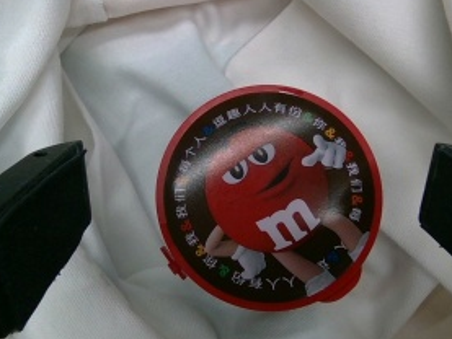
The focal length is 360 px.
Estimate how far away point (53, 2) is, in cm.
15.0
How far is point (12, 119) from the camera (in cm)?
14.6
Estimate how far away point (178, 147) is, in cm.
10.3
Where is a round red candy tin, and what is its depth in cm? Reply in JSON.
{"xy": [270, 191], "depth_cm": 9.8}
